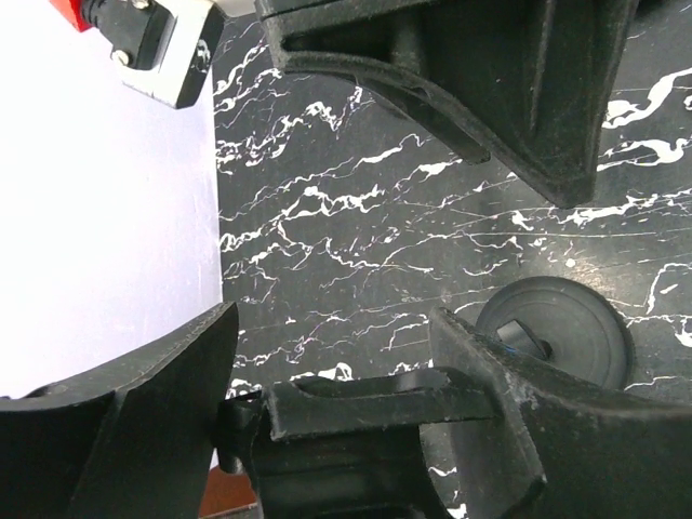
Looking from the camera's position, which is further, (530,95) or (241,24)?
(241,24)

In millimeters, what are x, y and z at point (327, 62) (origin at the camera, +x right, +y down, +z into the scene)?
(-3, -54, 112)

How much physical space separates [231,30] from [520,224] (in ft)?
1.830

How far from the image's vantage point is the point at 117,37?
14.4 cm

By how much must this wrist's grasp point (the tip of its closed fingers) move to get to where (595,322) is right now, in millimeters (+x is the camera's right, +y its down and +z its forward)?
(198, 27, 170)

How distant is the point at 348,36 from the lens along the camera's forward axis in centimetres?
11.6

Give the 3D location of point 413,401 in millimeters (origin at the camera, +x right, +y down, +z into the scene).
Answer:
(18, 32, 99)

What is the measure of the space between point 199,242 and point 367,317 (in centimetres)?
28.9

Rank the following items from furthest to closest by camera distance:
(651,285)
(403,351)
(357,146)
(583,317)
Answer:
(357,146) → (403,351) → (583,317) → (651,285)

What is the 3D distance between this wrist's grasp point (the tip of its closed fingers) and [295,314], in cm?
37.2

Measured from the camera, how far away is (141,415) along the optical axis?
72 mm

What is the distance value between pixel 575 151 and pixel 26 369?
0.503 m

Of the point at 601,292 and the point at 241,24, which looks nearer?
the point at 601,292

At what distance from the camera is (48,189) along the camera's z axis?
0.470m

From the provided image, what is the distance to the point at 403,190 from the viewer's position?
0.439 m

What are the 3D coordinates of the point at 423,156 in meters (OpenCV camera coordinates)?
(0.086, -0.108, 0.429)

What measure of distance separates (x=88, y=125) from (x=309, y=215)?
0.978ft

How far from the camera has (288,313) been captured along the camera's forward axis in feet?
1.718

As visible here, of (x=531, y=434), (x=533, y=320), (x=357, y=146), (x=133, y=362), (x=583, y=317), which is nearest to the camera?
(x=531, y=434)

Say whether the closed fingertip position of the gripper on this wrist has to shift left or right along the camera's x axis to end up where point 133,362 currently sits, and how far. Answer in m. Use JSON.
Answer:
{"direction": "left", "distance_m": 0.042}

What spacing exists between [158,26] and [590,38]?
0.460 ft

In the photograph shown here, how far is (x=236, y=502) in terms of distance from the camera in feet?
0.993

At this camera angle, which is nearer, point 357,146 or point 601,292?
point 601,292

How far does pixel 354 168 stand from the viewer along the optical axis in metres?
0.483

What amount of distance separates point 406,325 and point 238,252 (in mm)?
283

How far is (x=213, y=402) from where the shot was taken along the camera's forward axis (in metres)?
0.114

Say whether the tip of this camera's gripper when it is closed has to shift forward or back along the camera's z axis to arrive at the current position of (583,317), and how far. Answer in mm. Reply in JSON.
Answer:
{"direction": "forward", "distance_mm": 176}
